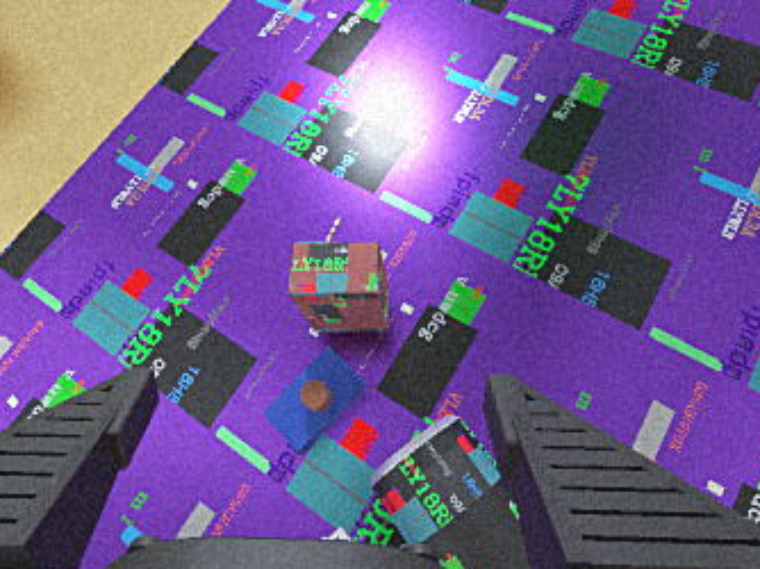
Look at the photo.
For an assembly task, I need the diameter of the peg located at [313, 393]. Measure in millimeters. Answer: 17 mm
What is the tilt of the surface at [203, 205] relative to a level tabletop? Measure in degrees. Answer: 0 degrees
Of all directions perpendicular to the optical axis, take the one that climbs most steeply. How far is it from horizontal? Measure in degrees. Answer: 20 degrees
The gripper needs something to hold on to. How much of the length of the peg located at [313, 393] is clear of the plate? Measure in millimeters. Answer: 18 mm
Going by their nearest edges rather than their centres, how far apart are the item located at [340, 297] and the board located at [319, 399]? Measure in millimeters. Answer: 15 mm
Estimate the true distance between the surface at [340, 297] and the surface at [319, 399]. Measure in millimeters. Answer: 69 mm
